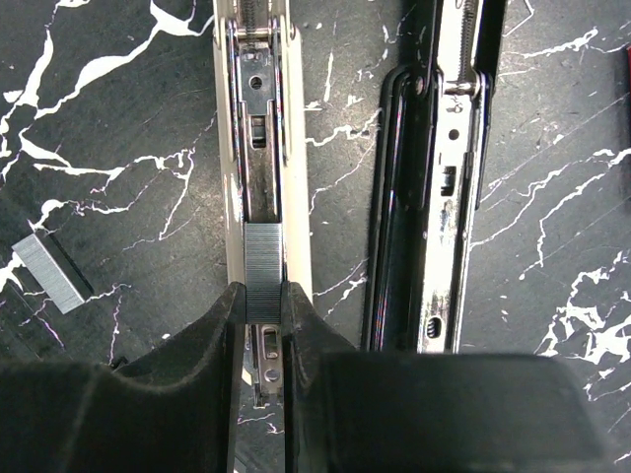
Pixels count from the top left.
How far does the camera sit from the spot at pixel (x=77, y=222)? -> Around 0.174 meters.
How far does the camera sit from the spot at pixel (x=220, y=321)? -> Around 0.102 meters.
How far does the camera sit from the spot at pixel (x=566, y=215)? -> Around 0.185 meters.
How far does the camera sit from the spot at pixel (x=92, y=32)? -> Around 0.155 meters.
How far does the camera sit from the spot at pixel (x=371, y=86)? -> Around 0.166 meters.
How far does the camera sit from the spot at pixel (x=476, y=156)? -> Around 0.148 meters.
How far does the spot at pixel (x=215, y=340) lie from the point of view of this shot? -> The camera is 0.089 meters from the spot at pixel (x=215, y=340).
Could you tell me how far apart the spot at pixel (x=77, y=222) and the spot at pixel (x=220, y=321) really are? -> Somewhere around 0.109 meters.
